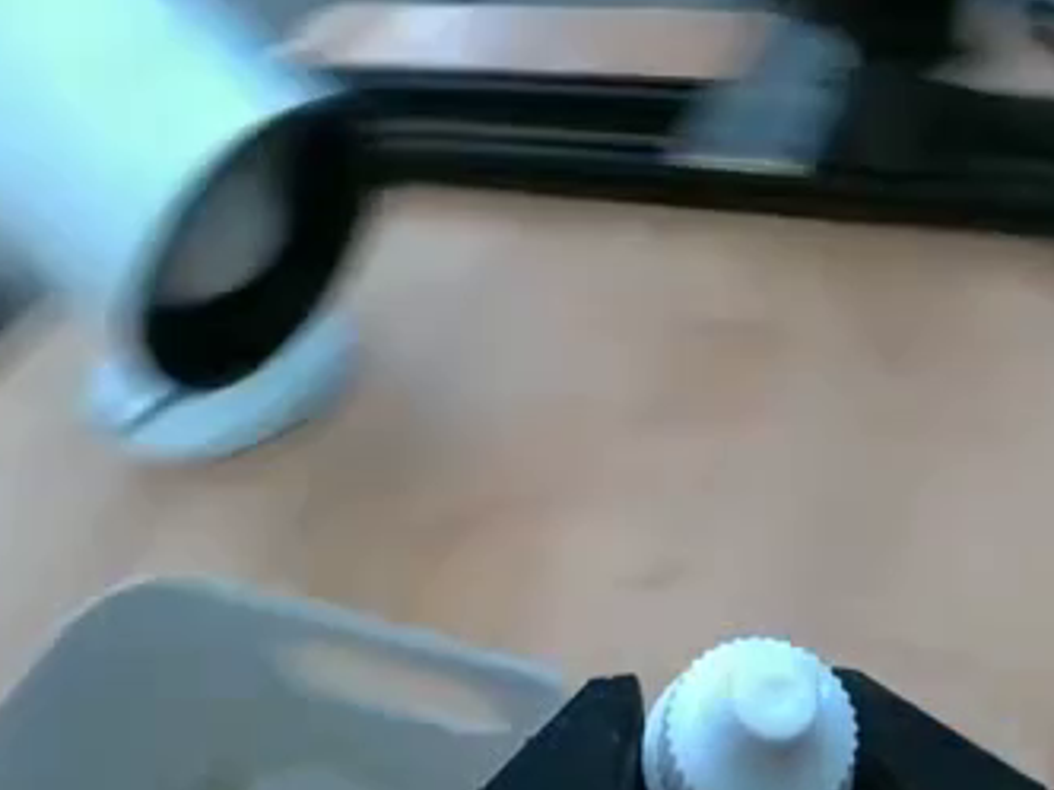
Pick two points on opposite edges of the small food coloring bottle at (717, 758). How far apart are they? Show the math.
True size: about 1.7 cm
Edge pixels: (642, 758), (855, 758)
Size in pixels = 855 - 642 = 213 px
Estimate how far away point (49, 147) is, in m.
0.276
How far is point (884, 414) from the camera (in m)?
0.329
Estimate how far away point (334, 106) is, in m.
0.327
